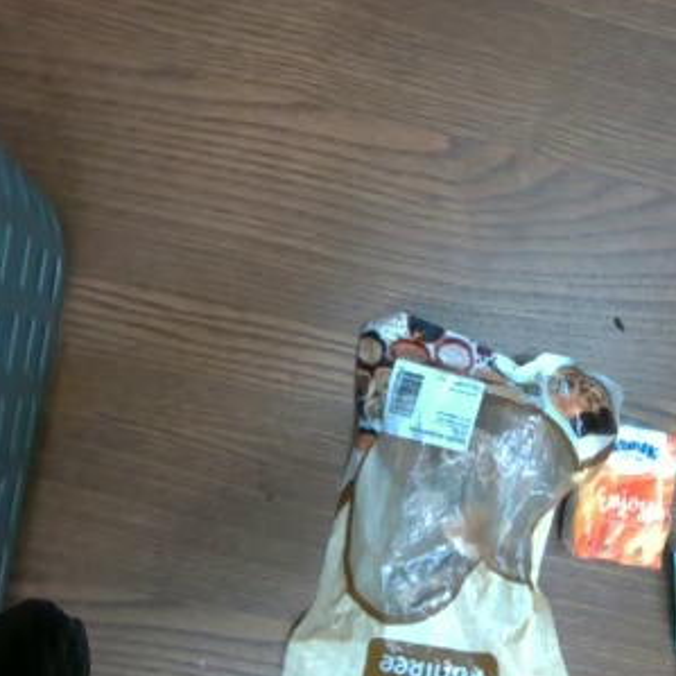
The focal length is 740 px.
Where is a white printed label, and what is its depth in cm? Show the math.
Location: (432, 403)
Edge pixels: (387, 394), (476, 417)
Size in the image = sqrt((476 - 387)**2 + (417 - 394)**2) = 92 px
Actual size ~ 4.8 cm
Depth = focal length * actual size / size in the image = 740 * 4.8 / 92 = 38.6 cm
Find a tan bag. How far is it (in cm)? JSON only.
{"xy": [421, 656], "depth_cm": 37.5}
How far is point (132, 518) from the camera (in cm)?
39.7
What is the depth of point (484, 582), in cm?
37.7
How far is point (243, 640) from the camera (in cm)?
40.2
